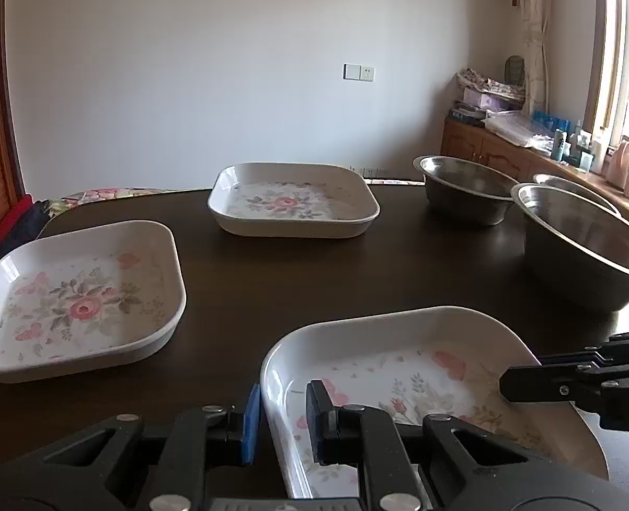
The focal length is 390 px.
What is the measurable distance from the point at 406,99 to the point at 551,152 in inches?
33.33

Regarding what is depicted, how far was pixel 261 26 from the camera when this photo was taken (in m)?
1.649

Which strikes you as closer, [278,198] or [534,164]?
[278,198]

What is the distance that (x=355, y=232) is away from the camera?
314 millimetres

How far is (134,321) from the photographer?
208mm

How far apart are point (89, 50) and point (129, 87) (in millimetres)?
300

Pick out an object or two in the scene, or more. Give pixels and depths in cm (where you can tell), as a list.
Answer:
- table [336, 278]: 26.9 cm
- smaller steel bowl [465, 189]

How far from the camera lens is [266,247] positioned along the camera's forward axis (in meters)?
0.298

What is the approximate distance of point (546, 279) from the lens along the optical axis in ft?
0.946

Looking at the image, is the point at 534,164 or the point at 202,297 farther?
the point at 534,164

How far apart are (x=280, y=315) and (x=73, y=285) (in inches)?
5.73

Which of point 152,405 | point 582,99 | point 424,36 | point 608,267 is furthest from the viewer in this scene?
point 424,36

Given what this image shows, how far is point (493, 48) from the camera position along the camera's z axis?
74.81 inches

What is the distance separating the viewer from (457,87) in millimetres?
1993

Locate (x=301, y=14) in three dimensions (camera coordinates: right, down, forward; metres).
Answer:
(-0.043, -1.192, 1.658)

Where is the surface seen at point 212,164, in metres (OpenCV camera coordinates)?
(-0.520, -0.480, 1.937)

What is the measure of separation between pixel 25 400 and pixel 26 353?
3.0cm

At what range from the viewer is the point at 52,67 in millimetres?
1443
